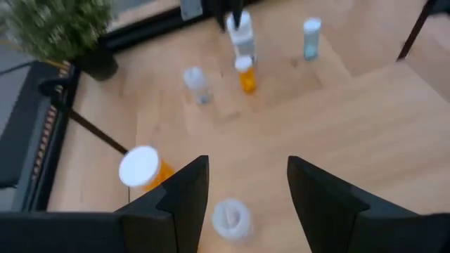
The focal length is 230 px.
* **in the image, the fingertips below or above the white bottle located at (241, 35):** below
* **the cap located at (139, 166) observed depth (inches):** 9
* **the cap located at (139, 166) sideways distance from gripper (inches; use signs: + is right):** -4
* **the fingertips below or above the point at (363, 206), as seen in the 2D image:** above
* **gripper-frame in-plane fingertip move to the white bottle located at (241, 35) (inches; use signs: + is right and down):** (1, -3)
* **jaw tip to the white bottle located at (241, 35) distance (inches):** 12
